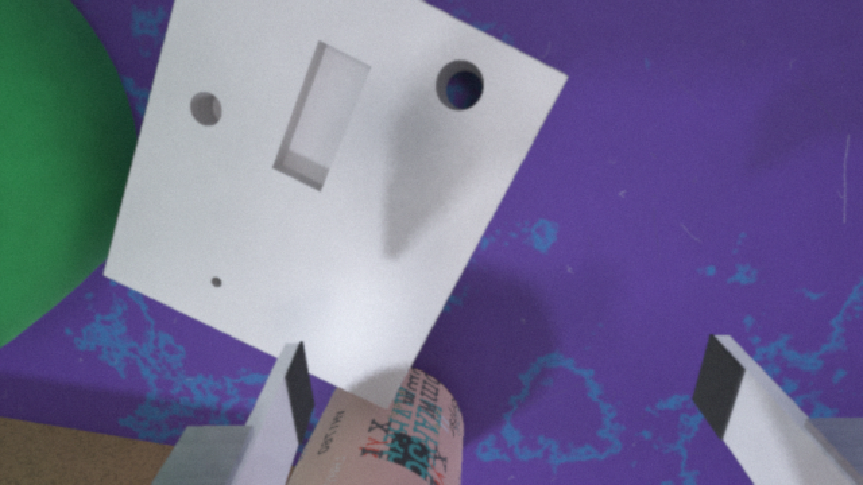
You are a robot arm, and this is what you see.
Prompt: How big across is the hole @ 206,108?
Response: about 0.012 m

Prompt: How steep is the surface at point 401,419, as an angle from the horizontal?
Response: about 90°

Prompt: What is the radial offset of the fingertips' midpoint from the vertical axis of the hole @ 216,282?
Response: about 0.110 m

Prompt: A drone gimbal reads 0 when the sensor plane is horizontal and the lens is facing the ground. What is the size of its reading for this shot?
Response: about 18°

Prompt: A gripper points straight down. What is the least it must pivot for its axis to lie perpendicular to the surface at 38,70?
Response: about 81°

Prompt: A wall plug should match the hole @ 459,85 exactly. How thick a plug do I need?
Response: about 0.016 m

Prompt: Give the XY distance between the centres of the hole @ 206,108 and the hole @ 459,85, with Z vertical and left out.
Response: about 0.090 m

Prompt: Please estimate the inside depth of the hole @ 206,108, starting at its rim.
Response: about 0.015 m

